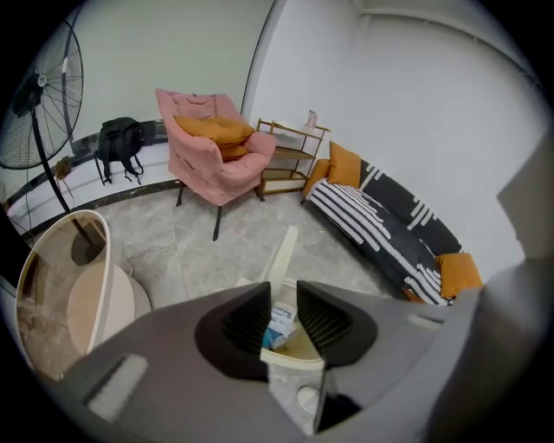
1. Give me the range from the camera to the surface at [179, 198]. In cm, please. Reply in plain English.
The image puts the surface at [179, 198] at a depth of 90.5 centimeters.
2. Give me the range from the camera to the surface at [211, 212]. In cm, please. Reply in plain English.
The image puts the surface at [211, 212] at a depth of 97.7 centimeters.
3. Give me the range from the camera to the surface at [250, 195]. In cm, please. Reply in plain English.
The image puts the surface at [250, 195] at a depth of 128.5 centimeters.
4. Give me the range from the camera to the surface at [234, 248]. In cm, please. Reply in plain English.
The image puts the surface at [234, 248] at a depth of 81.1 centimeters.
